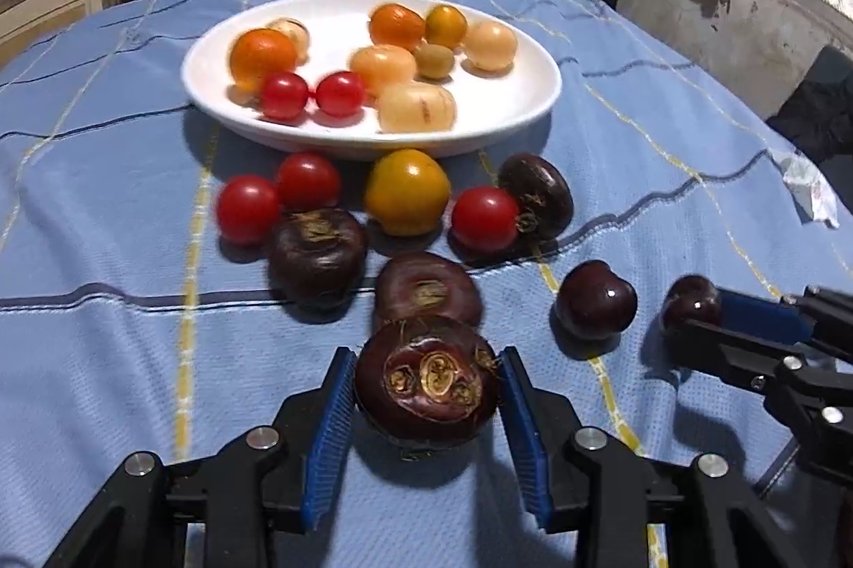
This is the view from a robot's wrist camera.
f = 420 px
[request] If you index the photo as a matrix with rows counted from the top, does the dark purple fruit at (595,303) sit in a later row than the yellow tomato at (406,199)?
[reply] yes
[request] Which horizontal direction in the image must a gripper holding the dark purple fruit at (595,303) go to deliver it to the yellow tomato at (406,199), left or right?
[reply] left
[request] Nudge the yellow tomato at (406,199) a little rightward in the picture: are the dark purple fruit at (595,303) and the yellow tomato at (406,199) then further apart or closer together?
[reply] closer together
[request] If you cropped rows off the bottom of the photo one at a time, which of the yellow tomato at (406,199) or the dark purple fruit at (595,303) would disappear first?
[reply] the dark purple fruit
